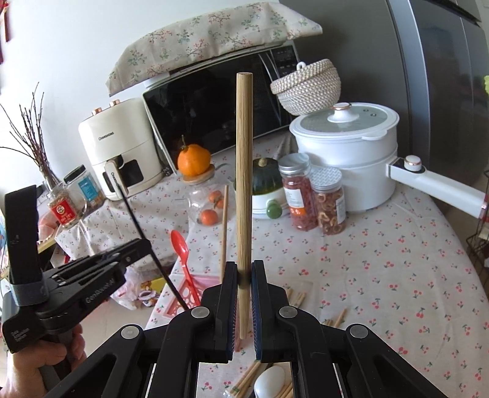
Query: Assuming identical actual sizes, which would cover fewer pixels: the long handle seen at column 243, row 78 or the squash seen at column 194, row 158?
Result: The squash
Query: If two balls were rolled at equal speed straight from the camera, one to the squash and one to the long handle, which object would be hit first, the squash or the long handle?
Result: The long handle
